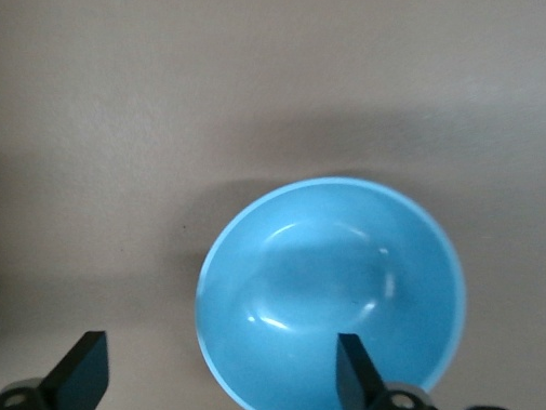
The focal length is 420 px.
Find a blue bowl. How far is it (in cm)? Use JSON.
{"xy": [327, 258], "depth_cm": 24.2}
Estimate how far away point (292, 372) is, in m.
0.235
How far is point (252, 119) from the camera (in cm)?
24.6
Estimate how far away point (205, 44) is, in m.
0.239
